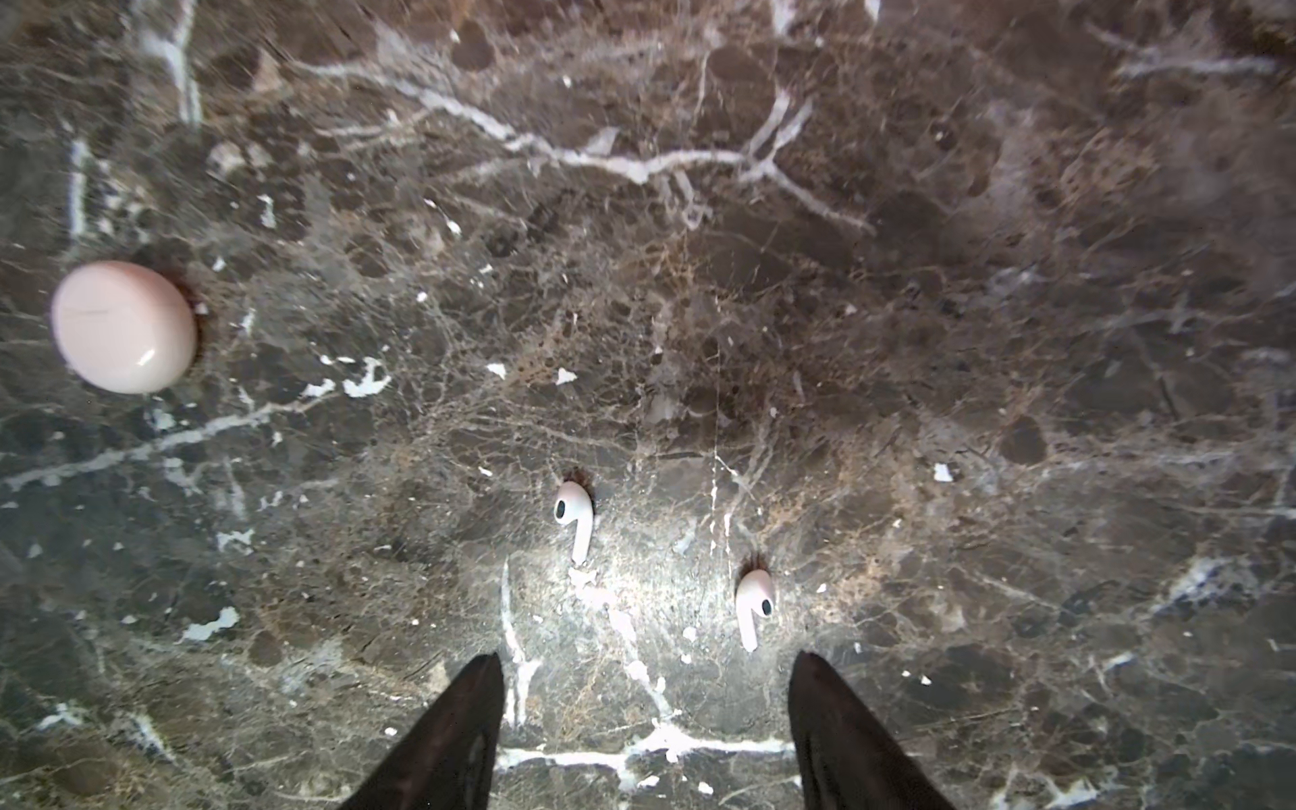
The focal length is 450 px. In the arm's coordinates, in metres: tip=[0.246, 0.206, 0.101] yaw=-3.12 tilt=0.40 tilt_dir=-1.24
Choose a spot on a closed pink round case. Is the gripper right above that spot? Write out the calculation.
Closed pink round case: pixel (125, 327)
Going straight down, the gripper lands at: (667, 530)
Error right in the picture ~ -0.211 m
Error up in the picture ~ 0.079 m
Picture right, in the arm's axes = (cos(yaw), sin(yaw)) = (cos(-3.12), sin(-3.12)) = (-1.000, -0.022)
Picture up, in the arm's axes = (-sin(yaw), cos(yaw)) = (0.022, -1.000)
Move = error right * picture right + error up * picture up = -0.211 * (-1.000, -0.022) + 0.079 * (0.022, -1.000) = (0.213, -0.074) m
Goal = tip + move = (0.246, 0.206) + (0.213, -0.074) = (0.459, 0.132) m
Length of the move = sqrt(0.213**2 + (-0.074)**2) = 0.225 m
Lined up (within 0.02 m)? 0.225 >= 0.02, so no
